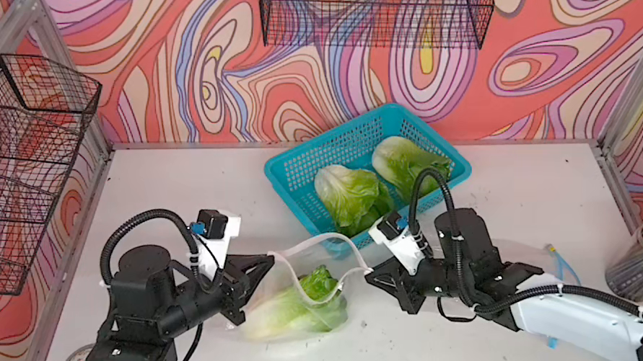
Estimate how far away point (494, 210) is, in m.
1.115
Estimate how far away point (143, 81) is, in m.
1.125
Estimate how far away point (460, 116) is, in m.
1.213
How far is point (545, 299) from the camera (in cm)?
60.4
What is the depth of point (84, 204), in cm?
117.5
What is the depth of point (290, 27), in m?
1.053
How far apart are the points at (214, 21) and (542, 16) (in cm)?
63.6
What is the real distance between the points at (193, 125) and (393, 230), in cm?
65.4
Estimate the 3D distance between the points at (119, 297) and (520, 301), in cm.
45.5
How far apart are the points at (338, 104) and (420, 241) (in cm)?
51.7
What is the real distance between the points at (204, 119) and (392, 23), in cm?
47.5
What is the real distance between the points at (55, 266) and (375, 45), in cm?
79.0
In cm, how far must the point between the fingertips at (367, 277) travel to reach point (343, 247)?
6.3
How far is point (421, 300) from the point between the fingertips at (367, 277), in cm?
10.4
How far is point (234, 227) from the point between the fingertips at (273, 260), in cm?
10.8
